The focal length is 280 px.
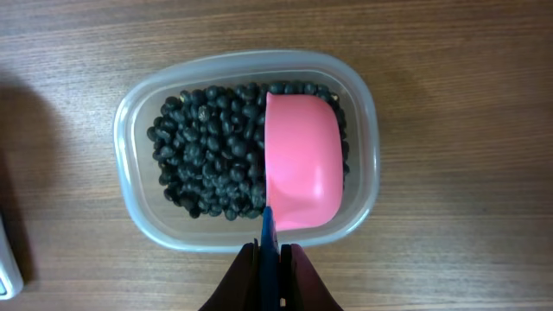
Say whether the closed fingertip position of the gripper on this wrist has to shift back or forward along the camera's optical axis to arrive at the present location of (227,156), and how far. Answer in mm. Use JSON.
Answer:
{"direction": "forward", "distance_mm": 93}

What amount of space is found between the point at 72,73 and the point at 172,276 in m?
0.207

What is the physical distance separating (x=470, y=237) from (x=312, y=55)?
212mm

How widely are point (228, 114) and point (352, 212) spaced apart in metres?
0.101

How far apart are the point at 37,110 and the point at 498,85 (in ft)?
1.296

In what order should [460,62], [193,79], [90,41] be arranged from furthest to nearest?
[90,41]
[460,62]
[193,79]

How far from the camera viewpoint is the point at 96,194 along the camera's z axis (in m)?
0.262

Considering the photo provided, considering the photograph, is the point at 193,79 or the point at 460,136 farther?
the point at 460,136

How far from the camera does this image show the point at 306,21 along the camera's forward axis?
0.733 feet

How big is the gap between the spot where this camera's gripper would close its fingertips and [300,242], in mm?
86

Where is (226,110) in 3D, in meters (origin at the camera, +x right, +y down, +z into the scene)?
(-0.031, -0.030, 0.186)

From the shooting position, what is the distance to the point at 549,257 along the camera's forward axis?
237mm

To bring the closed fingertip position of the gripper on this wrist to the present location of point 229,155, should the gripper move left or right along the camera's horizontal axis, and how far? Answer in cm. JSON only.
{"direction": "left", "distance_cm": 2.9}

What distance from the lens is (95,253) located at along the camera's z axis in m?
0.272

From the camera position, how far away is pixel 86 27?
9.38 inches

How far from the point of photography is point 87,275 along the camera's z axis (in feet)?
0.909

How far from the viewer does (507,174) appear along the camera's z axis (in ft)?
0.751

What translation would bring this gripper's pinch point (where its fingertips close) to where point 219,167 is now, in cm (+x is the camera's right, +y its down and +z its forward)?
(-3.5, -2.7, 9.1)

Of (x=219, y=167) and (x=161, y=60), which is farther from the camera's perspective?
(x=161, y=60)

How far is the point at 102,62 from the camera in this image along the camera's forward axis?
242mm

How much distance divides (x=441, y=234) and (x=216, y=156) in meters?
0.203

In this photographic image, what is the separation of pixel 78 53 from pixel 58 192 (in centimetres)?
13.1

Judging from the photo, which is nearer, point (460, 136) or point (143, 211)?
point (143, 211)

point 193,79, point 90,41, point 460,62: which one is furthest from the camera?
point 90,41

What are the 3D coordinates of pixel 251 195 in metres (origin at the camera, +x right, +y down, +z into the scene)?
(-0.015, 0.028, 0.192)

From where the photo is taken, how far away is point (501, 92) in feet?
0.721

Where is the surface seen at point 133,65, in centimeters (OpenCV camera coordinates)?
(-12.1, -7.7, 24.0)
